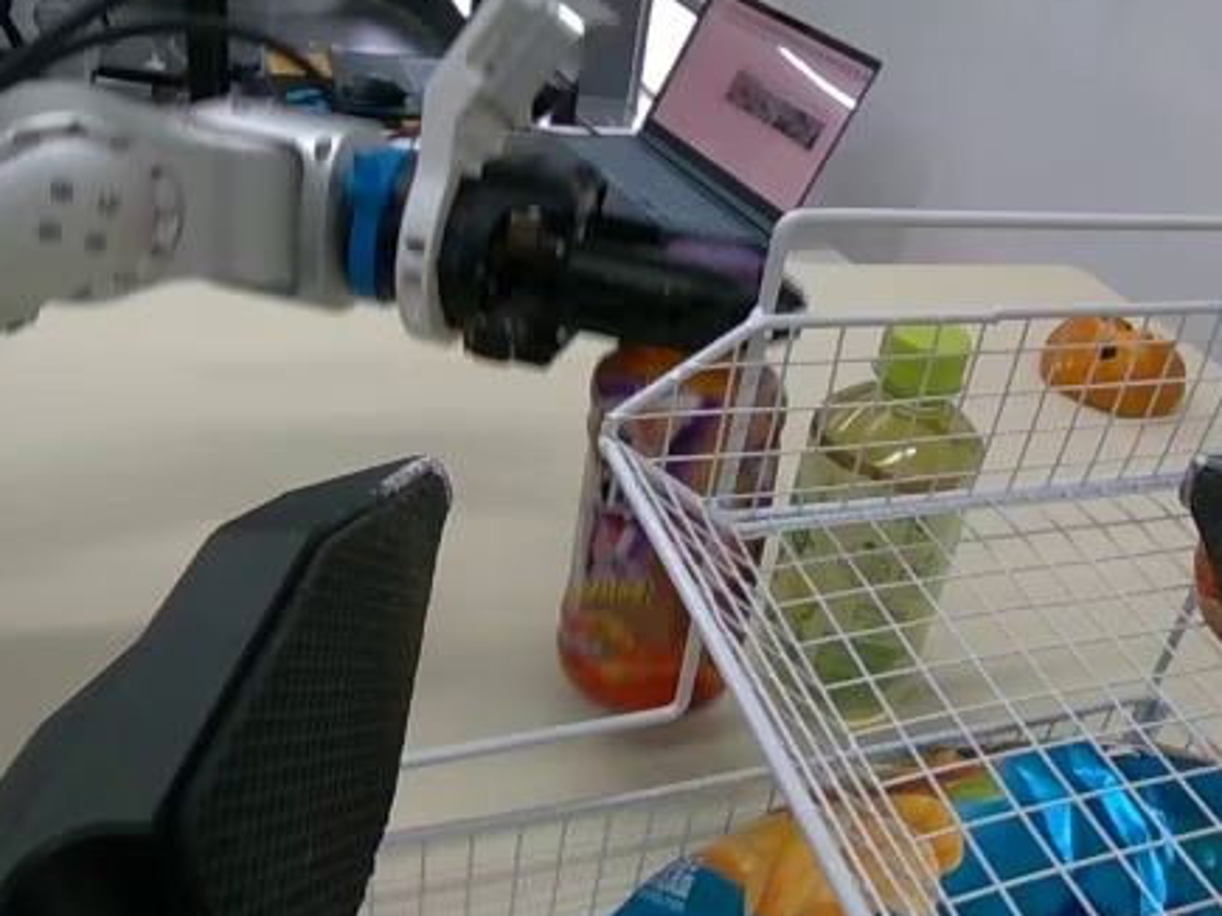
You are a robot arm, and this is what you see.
Q: What gripper opening do I need for the cap at pixel 925,358? Answer in a sentence.
A: The physical width of the cap at pixel 925,358 comes out to 1.1 in.
Q: Give me the range from the camera to the cap at pixel 925,358. Answer in a sentence.
A: Relative to the camera, the cap at pixel 925,358 sits at a depth of 13.2 in.
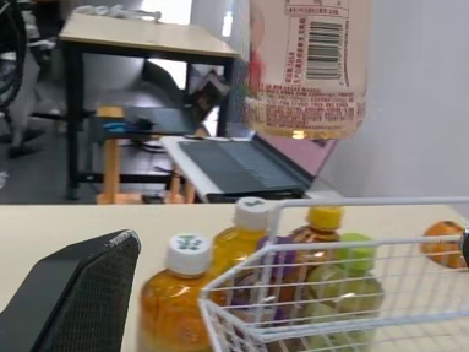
Q: Give me the range from the camera to the cap at pixel 189,253. Answer in a sentence.
A: Relative to the camera, the cap at pixel 189,253 sits at a depth of 12.5 in.
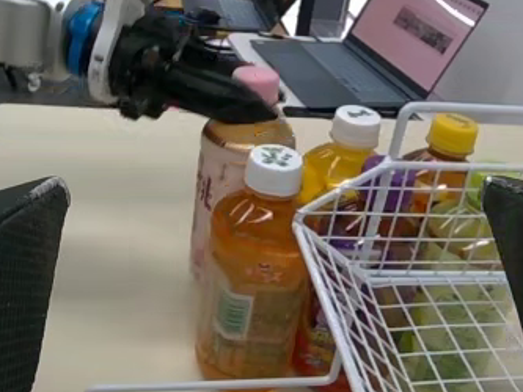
Q: Give me the range from the camera to the cap at pixel 272,166. Answer in a sentence.
A: Relative to the camera, the cap at pixel 272,166 sits at a depth of 13.0 in.
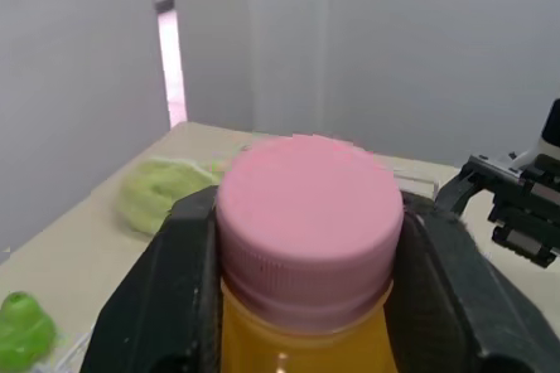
Q: Give me the range from the camera to the cap at pixel 309,208. Answer in a sentence.
A: Relative to the camera, the cap at pixel 309,208 sits at a depth of 3.1 in.
